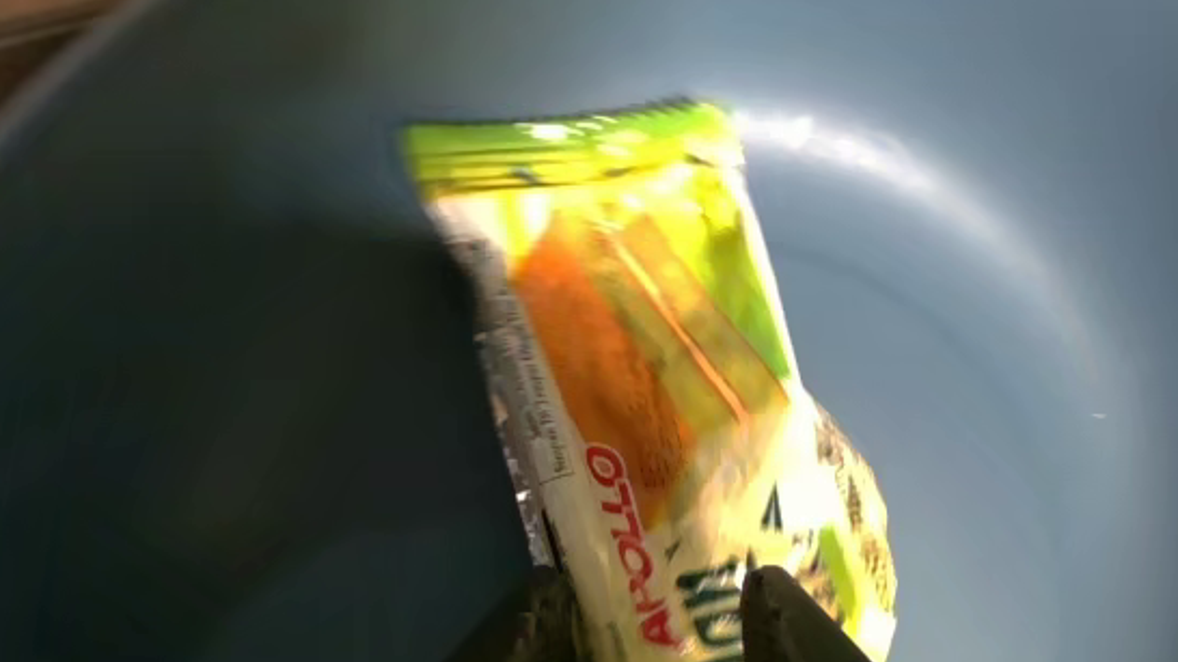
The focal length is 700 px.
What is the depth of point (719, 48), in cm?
10.8
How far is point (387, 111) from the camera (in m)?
0.094
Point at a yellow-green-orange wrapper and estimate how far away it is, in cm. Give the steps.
Position in the image: (695, 475)
Endpoints: (510, 458), (792, 351)
Apparent span = √((792 − 510)² + (458 − 351)²) = 302 px
Physical span ≈ 4.7 cm
Depth = focal length × physical span ÷ apparent span = 700 × 4.7 ÷ 302 = 10.9 cm
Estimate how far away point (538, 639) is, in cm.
7.7
